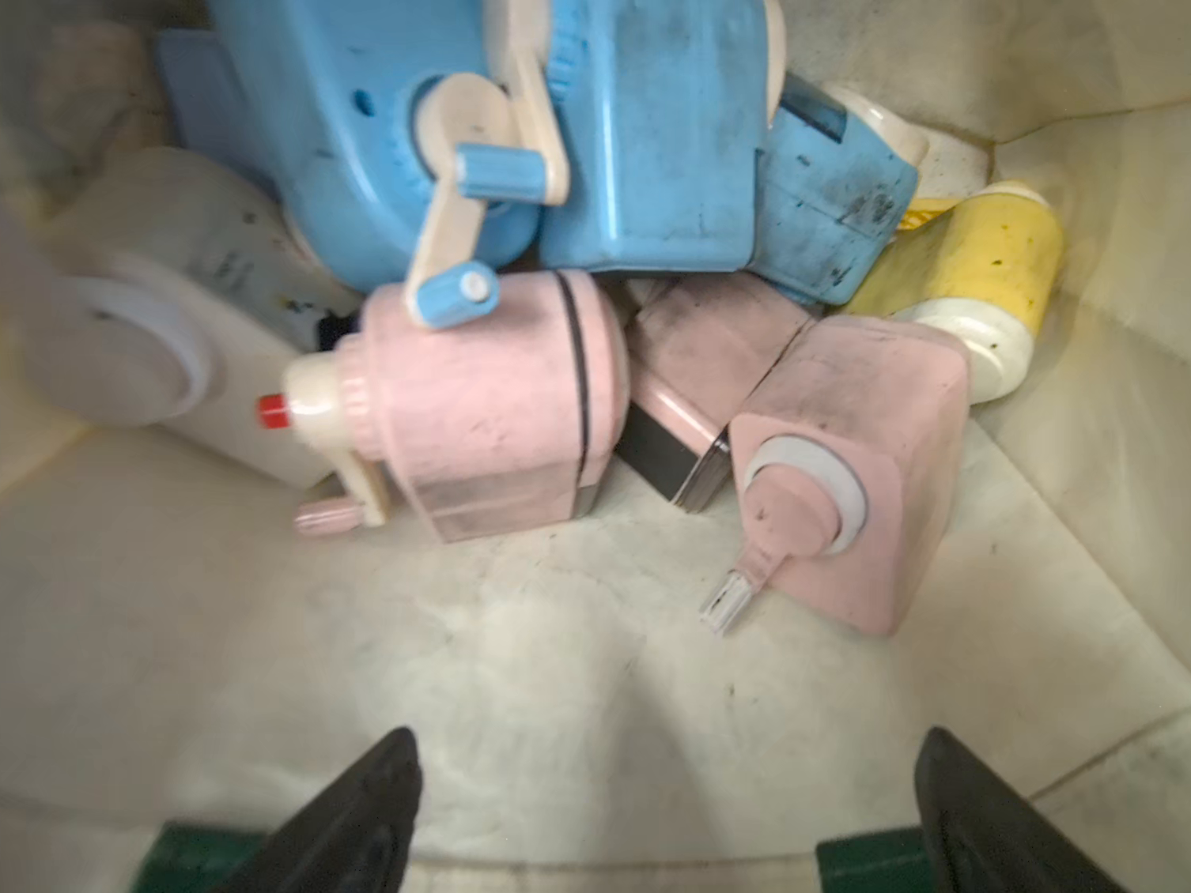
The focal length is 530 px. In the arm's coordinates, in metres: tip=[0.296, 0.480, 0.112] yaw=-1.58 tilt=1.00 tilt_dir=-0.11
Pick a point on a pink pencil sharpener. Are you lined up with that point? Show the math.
Pink pencil sharpener: pixel (854, 460)
Spot straight below the gripper: (622, 777)
Gap right in the picture ≈ 0.051 m
Gap up in the picture ≈ 0.067 m
Picture right, in the arm's axes = (cos(yaw), sin(yaw)) = (cos(-1.58), sin(-1.58)) = (-0.009, -1.000)
Picture up, in the arm's axes = (-sin(yaw), cos(yaw)) = (1.000, -0.009)
Move = gap right × picture right + gap up × picture up = 0.051 × (-0.009, -1.000) + 0.067 × (1.000, -0.009) = (0.067, -0.052) m
New position = tip + move = (0.296, 0.480) + (0.067, -0.052) = (0.363, 0.428) m
Length of the move = √(0.067² + (-0.052)²) = 0.085 m
Lined up (within 0.02 m)? 0.085 ≥ 0.02, so no
